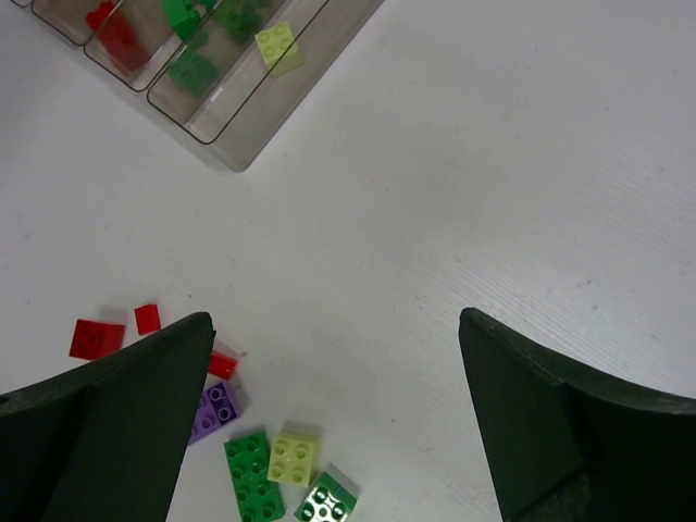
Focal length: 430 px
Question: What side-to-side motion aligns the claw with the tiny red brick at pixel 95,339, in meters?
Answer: left 0.205

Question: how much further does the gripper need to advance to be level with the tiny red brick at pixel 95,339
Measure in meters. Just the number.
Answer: 0.098

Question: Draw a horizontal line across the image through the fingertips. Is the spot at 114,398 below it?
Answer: yes

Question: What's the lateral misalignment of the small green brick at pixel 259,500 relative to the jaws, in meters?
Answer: left 0.063

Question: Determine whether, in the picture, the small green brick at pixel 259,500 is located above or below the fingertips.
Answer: below

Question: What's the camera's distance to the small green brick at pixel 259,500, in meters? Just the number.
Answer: 0.319

